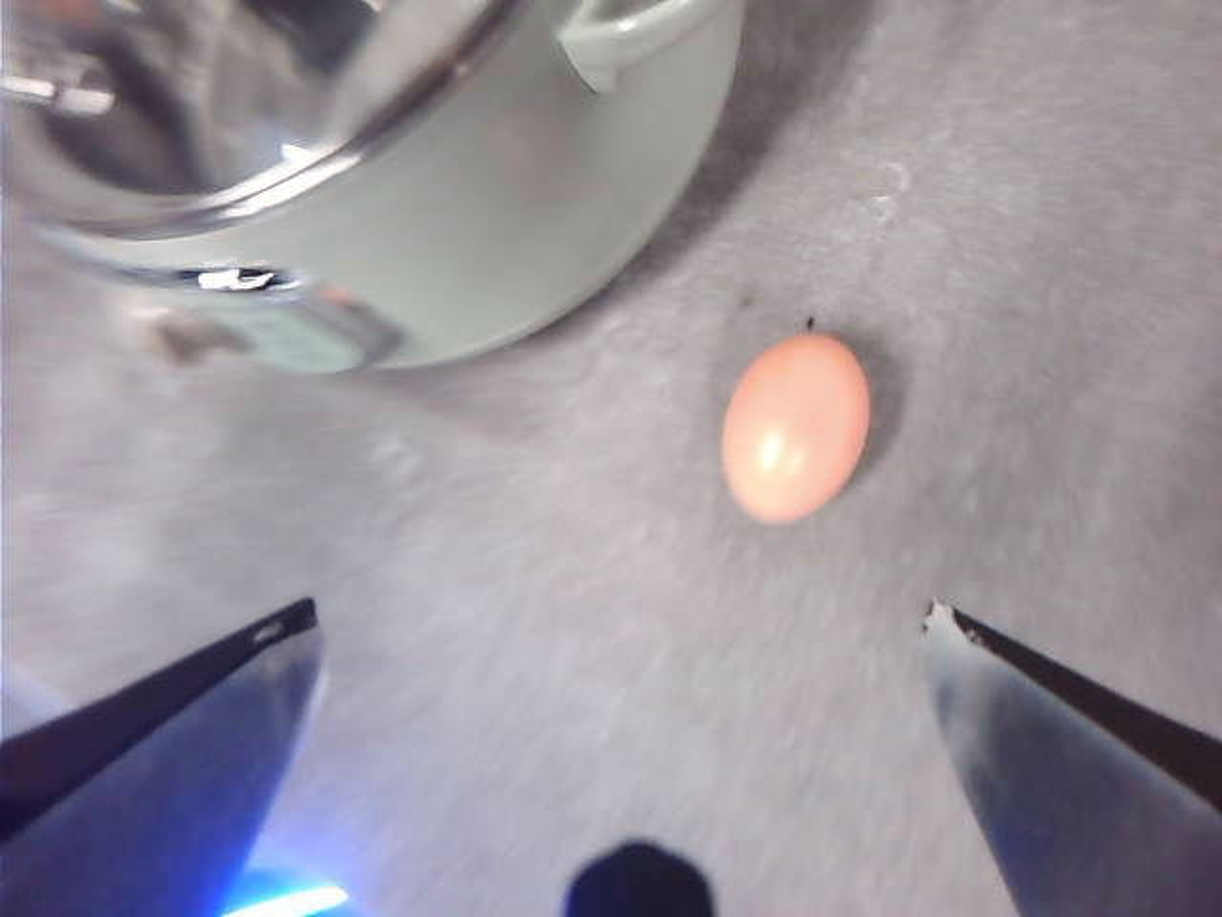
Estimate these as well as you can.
Mirror the photo across its vertical centre line. From the egg at (795,428), which way is the lid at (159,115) now, left or right?
A) left
B) right
B
Does moving the lid leftward, as the camera sees it, eat into the gap between it and the handle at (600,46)?
A) yes
B) no
B
If the true camera distance of the lid were mistakenly recorded as the distance of the handle, would the recorded value for the handle be too low or too high?
A) too low
B) too high
B
If I exchange the positions of the handle and the egg at (795,428), which way does the egg at (795,428) travel in this photo, left or right?
A) left
B) right
A
First claim: the handle is closer to the camera than the lid. Second claim: the lid is closer to the camera than the handle. Which should be accepted, the first claim or the second claim?
A) the second claim
B) the first claim
B
